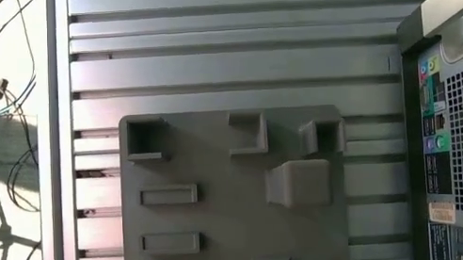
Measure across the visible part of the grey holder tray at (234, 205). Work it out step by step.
Actual size ≈ 21.6 cm
Edges: (124, 225), (345, 214)
Size in pixels = sqrt((345 - 124)^2 + (225 - 214)^2) = 221 px
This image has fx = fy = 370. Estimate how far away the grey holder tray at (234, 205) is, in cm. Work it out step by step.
Distance from the camera = focal length * actual size / size in pixels = 370 * 21.6 / 221 = 36.2 cm
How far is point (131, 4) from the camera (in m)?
0.378
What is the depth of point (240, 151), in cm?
32.6
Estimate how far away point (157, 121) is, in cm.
33.5
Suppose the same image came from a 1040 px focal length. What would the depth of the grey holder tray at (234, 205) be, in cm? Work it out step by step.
Distance from the camera = focal length * actual size / size in pixels = 1040 * 21.6 / 221 = 101.6 cm
